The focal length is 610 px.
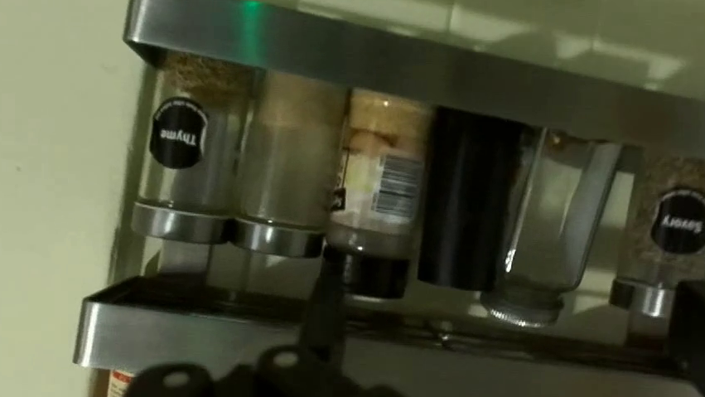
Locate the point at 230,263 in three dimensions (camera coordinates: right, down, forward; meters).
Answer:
(-0.063, 0.034, 0.318)

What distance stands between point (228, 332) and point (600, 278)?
20.7 cm

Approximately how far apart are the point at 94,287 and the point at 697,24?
1.180 ft

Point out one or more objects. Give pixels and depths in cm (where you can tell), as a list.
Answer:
- barcode bottle (387, 175): 28.2 cm
- clear glass jar (548, 218)

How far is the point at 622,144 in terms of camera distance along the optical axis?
25.9 cm

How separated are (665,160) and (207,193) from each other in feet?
0.698

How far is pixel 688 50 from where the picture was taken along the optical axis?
1.149ft

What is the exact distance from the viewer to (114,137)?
29.9 cm

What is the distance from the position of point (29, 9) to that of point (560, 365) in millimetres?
289

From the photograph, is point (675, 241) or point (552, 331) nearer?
point (675, 241)

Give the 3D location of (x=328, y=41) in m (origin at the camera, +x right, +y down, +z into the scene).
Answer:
(-0.009, -0.061, 0.242)

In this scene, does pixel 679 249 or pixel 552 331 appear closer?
pixel 679 249

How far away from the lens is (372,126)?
283 mm

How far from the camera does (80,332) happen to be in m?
0.232

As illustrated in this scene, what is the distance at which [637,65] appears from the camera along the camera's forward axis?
13.65 inches

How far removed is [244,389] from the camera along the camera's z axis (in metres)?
0.113

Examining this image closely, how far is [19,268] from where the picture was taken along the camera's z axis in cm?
29.4

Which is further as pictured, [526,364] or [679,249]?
[679,249]
